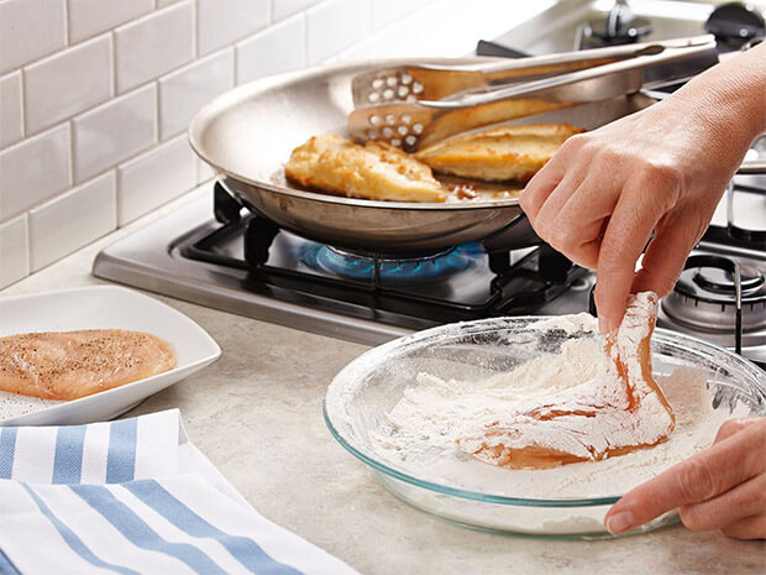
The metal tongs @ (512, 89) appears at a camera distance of 112.9 cm.
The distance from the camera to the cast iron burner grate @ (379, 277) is 106.0 cm.
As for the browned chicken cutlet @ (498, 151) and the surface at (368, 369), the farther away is the browned chicken cutlet @ (498, 151).
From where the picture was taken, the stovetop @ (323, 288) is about 104.8 cm away.
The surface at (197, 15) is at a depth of 118.1 cm.
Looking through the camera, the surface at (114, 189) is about 114.5 cm away.
